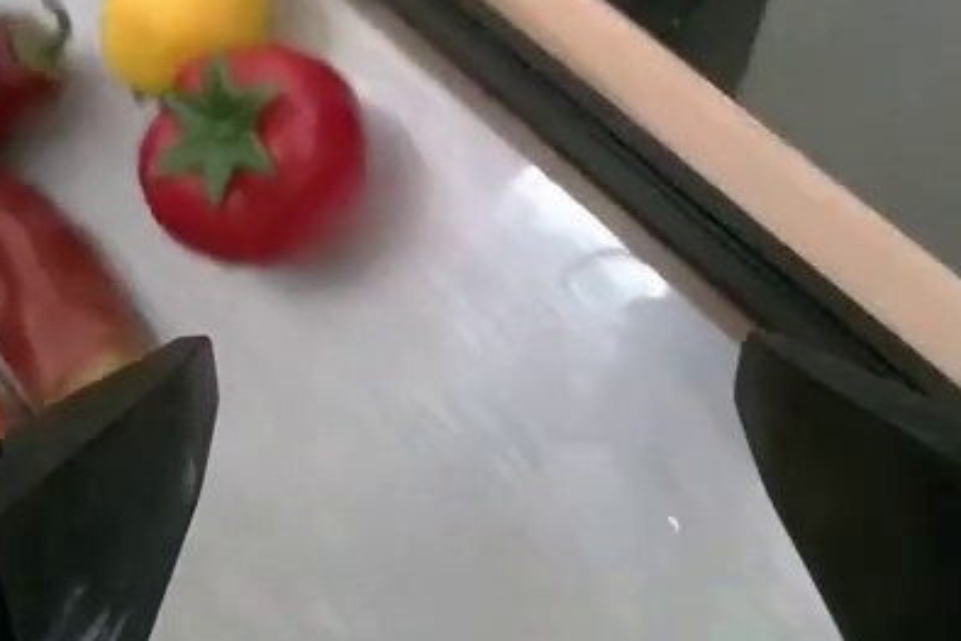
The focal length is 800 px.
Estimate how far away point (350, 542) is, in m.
0.26
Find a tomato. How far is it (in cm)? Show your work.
Pixel: (252, 147)
Edge pixels: (140, 153), (362, 153)
Size in the image = 362 - 140 = 222 px
Physical size ≈ 6.4 cm
Distance from the camera = focal length · physical size / size in the image = 800 · 6.4 / 222 = 23.1 cm
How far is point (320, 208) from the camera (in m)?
0.22
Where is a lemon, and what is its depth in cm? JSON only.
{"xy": [186, 3], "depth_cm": 24.8}
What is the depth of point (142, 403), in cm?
8.4
